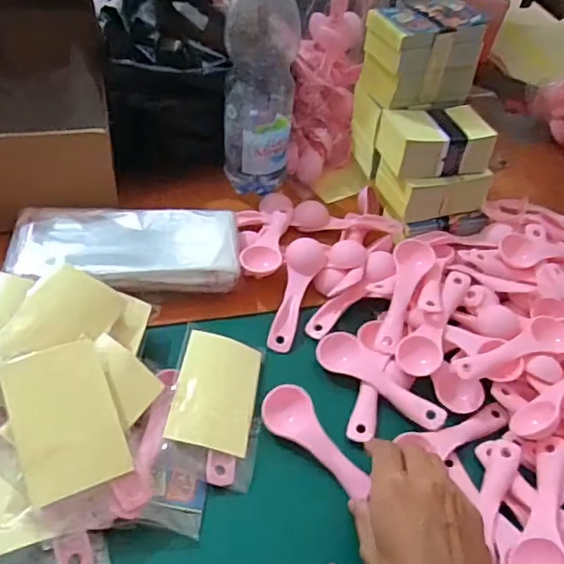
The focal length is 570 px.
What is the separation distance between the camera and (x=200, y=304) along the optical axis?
0.506 metres

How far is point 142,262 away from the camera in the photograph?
0.465 m

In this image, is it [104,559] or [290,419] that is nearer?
[104,559]

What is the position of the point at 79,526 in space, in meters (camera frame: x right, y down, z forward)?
(-0.124, 0.149, 0.350)

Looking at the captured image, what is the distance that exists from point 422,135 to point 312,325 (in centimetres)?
19.7

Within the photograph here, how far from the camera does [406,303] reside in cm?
48.7

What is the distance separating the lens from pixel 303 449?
0.412 m

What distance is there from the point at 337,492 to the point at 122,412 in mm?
158

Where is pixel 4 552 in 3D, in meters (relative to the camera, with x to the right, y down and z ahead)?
(-0.166, 0.162, 0.344)

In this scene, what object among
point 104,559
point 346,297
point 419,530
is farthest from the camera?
point 346,297

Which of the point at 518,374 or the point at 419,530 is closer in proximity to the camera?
the point at 419,530

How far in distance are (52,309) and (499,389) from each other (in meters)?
0.344

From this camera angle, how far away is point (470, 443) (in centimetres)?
43.6

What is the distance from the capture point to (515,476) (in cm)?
40.5

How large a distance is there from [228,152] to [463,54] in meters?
0.245

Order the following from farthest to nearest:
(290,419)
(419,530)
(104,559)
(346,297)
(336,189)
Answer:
(336,189)
(346,297)
(290,419)
(104,559)
(419,530)

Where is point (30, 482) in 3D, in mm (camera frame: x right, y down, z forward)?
(-151, 120, 345)

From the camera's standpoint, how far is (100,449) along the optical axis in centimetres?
36.0

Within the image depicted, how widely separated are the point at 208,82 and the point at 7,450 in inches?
14.75

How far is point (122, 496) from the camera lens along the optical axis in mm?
356

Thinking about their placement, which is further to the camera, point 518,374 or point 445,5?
point 445,5

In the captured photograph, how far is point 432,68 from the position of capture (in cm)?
52.7

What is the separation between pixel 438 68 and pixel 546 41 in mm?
746
